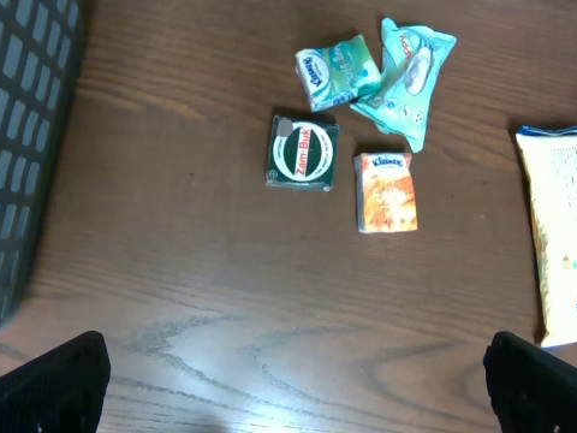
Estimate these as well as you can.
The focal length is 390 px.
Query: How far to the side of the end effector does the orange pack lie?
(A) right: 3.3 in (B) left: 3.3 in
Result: A
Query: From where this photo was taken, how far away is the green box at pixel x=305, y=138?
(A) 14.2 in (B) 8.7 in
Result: A
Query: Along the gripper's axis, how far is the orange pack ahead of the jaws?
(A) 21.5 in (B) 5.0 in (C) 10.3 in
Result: C
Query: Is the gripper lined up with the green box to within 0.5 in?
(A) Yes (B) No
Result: B
